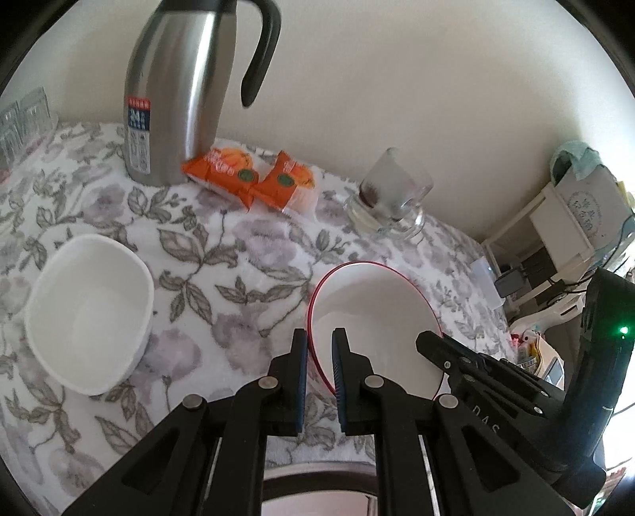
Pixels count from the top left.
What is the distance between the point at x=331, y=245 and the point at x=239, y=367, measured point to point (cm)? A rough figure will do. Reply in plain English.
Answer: Close to 18 centimetres.
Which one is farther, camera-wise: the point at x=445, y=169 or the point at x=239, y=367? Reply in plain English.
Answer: The farther one is the point at x=445, y=169.
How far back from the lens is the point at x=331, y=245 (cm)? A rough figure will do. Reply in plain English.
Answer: 30 centimetres from the camera.
